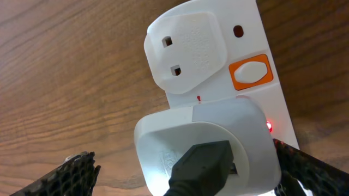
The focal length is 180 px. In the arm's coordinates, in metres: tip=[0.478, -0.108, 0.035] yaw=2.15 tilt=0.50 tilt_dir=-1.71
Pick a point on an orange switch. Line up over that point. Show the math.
Orange switch: at (250, 72)
Spot straight below the gripper: (172, 161)
Error right in the image ≈ 0.037 m
Error up in the image ≈ 0.047 m
Image right, in the arm's axes = (cos(yaw), sin(yaw)) = (cos(2.15), sin(2.15)) = (-0.547, 0.837)
Image up, in the arm's axes = (-sin(yaw), cos(yaw)) = (-0.837, -0.547)
Move = error right × image right + error up × image up = 0.037 × (-0.547, 0.837) + 0.047 × (-0.837, -0.547) = (-0.060, 0.005) m
New position = tip + move = (0.478, -0.108) + (-0.060, 0.005) = (0.418, -0.103) m
Distance to move = √((-0.060)² + 0.005²) = 0.060 m
Lined up to begin with (within 0.02 m)? 0.060 ≥ 0.02, so no
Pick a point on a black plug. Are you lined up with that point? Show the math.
Black plug: at (204, 163)
Spot straight below the gripper: (172, 161)
Error right in the image ≈ 0.024 m
Error up in the image ≈ 0.019 m
Image right, in the arm's axes = (cos(yaw), sin(yaw)) = (cos(2.15), sin(2.15)) = (-0.547, 0.837)
Image up, in the arm's axes = (-sin(yaw), cos(yaw)) = (-0.837, -0.547)
Move = error right × image right + error up × image up = 0.024 × (-0.547, 0.837) + 0.019 × (-0.837, -0.547) = (-0.029, 0.010) m
New position = tip + move = (0.478, -0.108) + (-0.029, 0.010) = (0.449, -0.098) m
Distance to move = √((-0.029)² + 0.010²) = 0.031 m
Lined up (within 0.02 m)? 0.031 ≥ 0.02, so no
